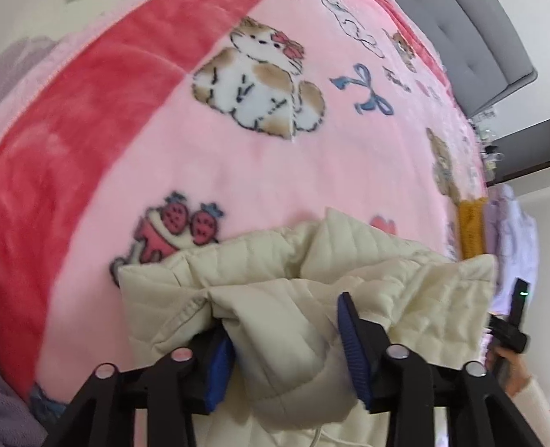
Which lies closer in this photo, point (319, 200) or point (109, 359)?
point (109, 359)

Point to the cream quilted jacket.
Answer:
[297, 304]

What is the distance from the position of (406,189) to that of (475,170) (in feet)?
2.542

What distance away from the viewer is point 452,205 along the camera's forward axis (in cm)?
56.3

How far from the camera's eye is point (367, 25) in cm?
61.3

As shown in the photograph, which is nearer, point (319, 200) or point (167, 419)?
point (167, 419)

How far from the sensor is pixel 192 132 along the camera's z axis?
0.774 feet

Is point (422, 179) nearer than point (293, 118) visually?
No

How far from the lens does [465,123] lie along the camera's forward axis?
1029 mm

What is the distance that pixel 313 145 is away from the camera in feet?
1.037

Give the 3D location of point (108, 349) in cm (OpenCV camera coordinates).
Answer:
(-12.5, 8.9, 15.3)

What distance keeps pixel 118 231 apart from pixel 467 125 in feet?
4.947

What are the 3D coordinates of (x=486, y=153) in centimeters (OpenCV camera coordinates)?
(135.7, -48.2, 129.2)

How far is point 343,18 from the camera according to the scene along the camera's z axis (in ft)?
1.724

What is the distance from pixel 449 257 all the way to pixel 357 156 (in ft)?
1.060

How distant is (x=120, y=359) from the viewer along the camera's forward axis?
15.5cm

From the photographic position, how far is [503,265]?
0.409m
